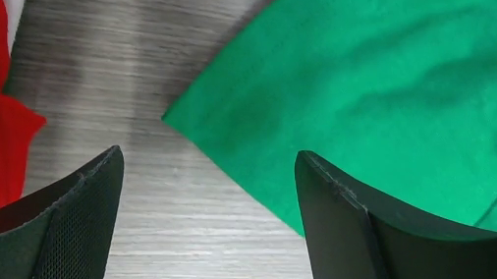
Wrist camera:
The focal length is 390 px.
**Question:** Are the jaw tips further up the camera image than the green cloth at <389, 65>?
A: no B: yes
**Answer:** A

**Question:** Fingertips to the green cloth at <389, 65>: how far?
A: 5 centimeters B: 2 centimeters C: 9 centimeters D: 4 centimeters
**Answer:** C

